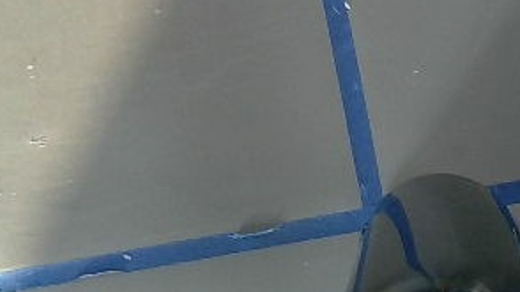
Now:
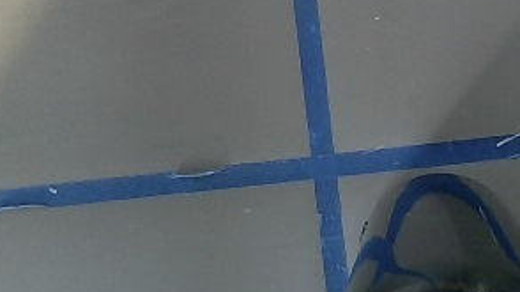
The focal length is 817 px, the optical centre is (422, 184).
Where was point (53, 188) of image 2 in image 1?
[128, 254]
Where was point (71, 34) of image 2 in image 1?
[133, 110]
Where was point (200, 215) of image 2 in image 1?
[263, 271]
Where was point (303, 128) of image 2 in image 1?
[353, 182]
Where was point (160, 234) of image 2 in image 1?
[227, 291]
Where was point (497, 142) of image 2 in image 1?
out of view
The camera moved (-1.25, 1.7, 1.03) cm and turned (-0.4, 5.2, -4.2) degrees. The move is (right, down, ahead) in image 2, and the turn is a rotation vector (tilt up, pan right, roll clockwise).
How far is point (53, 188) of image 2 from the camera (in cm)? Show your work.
Match in image 1: (128, 254)
Lens distortion: small
Without the rotation = (128, 254) rotated by (0.4, -5.2, 4.2) degrees = (37, 226)
Shift in y = 226 - 188 = 38 px
Pixels from centre = 226 - 184 = 42 px
Depth = (focal length · move down - pixels from centre · move ahead) / shift = (817 · 1.7 - 42 · 1.03) / 38 = (1388.9 - 43.26) / 38 = 1345.64 / 38 = 35.4 cm
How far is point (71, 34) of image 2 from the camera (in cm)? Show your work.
Match in image 1: (133, 110)
Lens distortion: small
Without the rotation = (133, 110) rotated by (0.4, -5.2, 4.2) degrees = (53, 77)
Shift in y = 77 - 34 = 43 px
Pixels from centre = 77 - 184 = -107 px
Depth = (focal length · move down - pixels from centre · move ahead) / shift = (817 · 1.7 - (-107) · 1.03) / 43 = (1388.9 - (-110.21)) / 43 = 1499.11 / 43 = 34.9 cm
